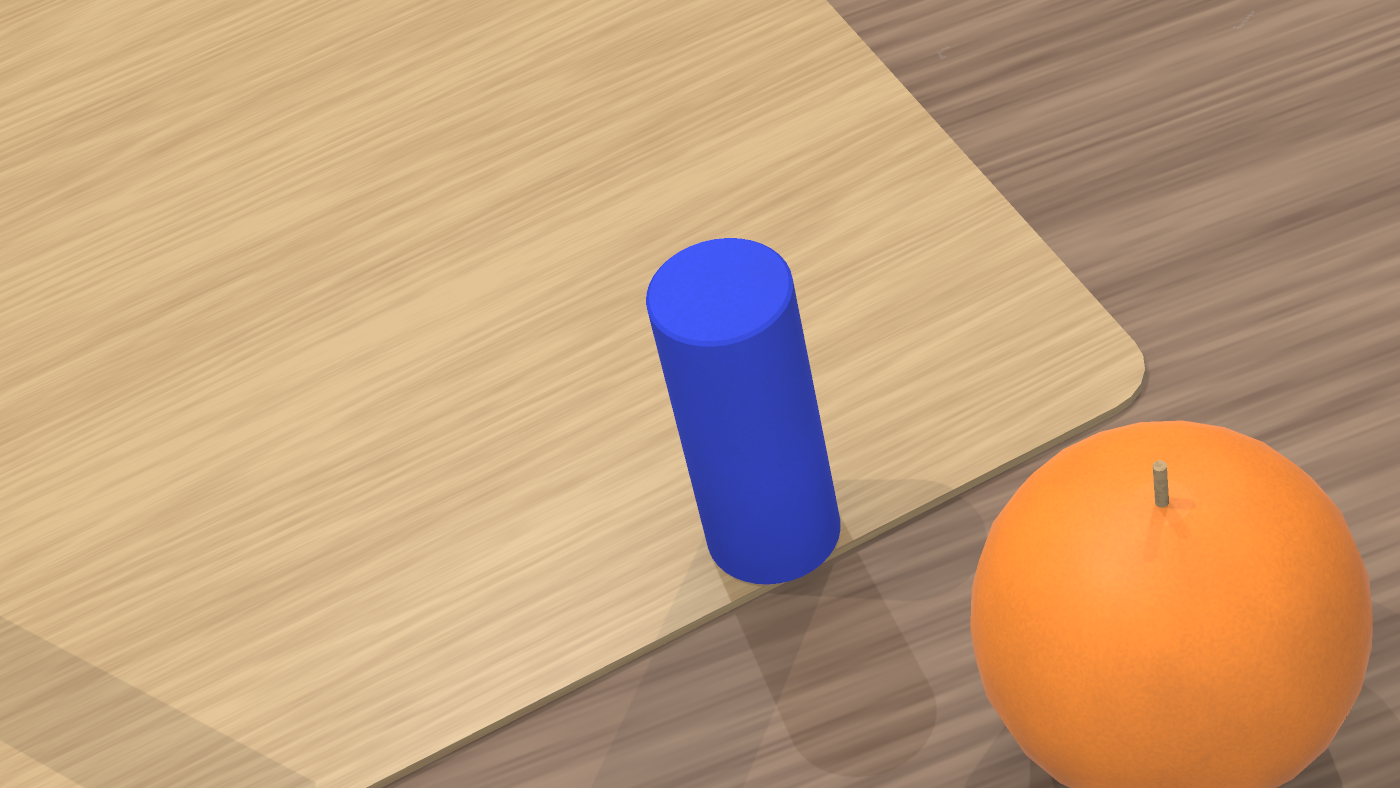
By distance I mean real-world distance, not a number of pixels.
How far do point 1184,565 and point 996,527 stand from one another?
44 mm

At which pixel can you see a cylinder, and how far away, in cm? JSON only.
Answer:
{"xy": [745, 408], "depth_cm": 55.3}

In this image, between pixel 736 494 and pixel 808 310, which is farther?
pixel 808 310

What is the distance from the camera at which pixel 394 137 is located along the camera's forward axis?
0.708m

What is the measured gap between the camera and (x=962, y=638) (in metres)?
0.581

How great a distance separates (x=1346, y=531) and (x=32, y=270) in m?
0.338

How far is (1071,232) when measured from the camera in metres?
0.652

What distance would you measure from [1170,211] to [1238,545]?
6.50 inches

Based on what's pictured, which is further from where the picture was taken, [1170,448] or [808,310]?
[808,310]

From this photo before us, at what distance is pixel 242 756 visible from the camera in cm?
58.8

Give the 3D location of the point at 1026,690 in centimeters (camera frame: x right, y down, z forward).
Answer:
(5.9, 5.4, 51.4)

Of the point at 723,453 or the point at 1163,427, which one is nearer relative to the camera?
the point at 1163,427

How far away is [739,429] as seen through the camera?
21.95 inches

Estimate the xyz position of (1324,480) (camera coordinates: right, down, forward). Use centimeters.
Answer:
(13.1, 1.8, 59.3)

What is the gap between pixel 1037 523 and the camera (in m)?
0.517

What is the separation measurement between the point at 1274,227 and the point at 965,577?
0.119m

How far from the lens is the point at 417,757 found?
0.580 metres

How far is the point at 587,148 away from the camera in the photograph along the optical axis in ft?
2.277
